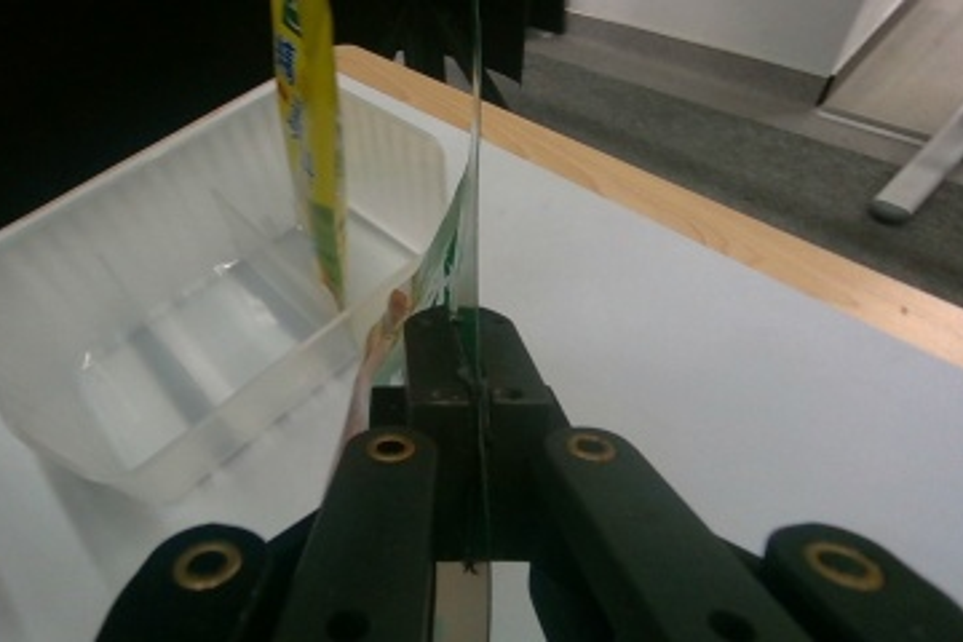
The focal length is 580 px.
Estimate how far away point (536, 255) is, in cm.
36.7
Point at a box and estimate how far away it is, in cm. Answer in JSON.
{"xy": [156, 330], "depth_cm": 36.9}
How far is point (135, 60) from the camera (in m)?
1.191
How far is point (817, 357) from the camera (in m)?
0.298
